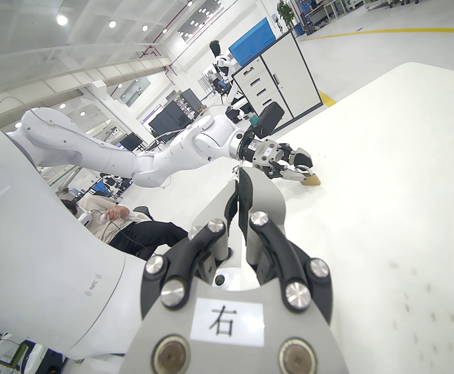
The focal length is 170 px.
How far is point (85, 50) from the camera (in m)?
3.753
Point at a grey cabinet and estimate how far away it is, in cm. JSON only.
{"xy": [284, 81], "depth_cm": 187.5}
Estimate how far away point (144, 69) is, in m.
5.484
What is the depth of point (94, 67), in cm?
422.0
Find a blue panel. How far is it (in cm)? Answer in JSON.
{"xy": [252, 38], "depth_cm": 162.6}
